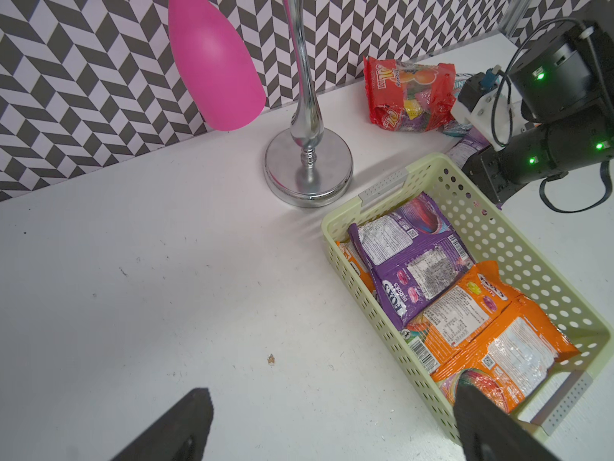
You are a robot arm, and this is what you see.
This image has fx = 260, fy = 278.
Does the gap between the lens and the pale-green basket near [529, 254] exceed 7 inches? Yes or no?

yes

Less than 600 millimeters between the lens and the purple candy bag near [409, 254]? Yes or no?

yes

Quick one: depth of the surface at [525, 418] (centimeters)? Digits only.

24

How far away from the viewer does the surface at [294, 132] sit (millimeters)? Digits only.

362

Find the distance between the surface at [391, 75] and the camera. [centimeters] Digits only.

46

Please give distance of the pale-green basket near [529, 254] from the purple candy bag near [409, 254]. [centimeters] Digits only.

14

